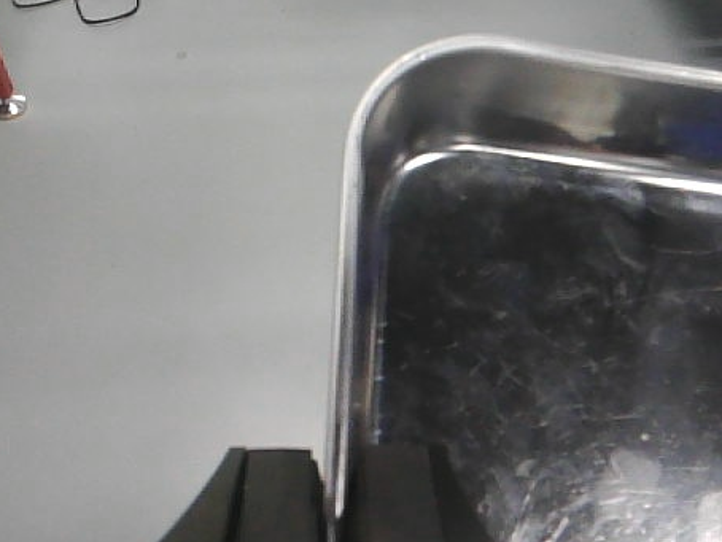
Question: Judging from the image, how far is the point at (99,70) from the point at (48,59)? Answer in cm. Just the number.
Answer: 13.8

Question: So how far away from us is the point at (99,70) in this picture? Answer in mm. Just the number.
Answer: 1820

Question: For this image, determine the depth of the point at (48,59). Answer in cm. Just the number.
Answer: 170.3

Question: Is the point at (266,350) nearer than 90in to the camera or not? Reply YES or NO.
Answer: YES.

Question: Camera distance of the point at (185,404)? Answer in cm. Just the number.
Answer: 132.1

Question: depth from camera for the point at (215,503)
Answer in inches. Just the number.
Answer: 4.0

